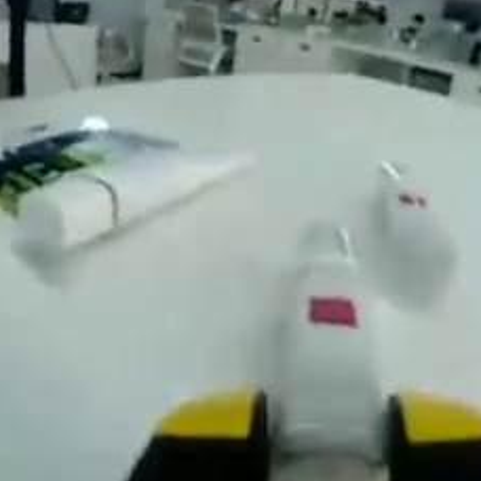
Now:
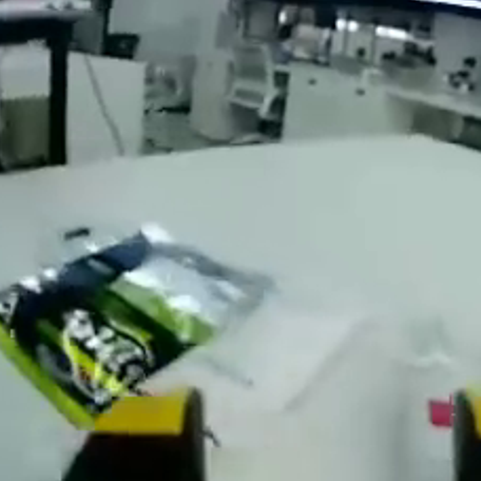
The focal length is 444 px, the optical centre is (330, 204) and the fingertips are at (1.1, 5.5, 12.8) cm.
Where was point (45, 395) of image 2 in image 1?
[10, 212]
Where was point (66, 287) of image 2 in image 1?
[27, 155]
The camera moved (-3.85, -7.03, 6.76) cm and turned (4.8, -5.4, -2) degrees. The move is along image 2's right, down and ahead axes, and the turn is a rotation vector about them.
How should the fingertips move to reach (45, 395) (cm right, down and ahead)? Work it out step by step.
Same point in image 1: (10, 212)
Lens distortion: too large to triangulate
Depth by eye: about 15.3 cm
Right of the camera: about -12.6 cm
Down from the camera: about 8.5 cm
Offset = (right, down, depth) - fingertips = (-12.6, 8.5, 15.3) - (1.1, 5.5, 12.8) = (-13.7, 3.0, 2.5) cm
Between the fingers? no
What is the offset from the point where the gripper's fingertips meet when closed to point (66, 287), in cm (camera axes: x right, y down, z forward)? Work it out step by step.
Same point in image 1: (27, 155)
Lens distortion: too large to triangulate
Depth by eye: about 23.1 cm
Right of the camera: about -16.0 cm
Down from the camera: about 5.1 cm
Offset = (right, down, depth) - fingertips = (-16.0, 5.1, 23.1) - (1.1, 5.5, 12.8) = (-17.1, -0.4, 10.3) cm
Between the fingers? no
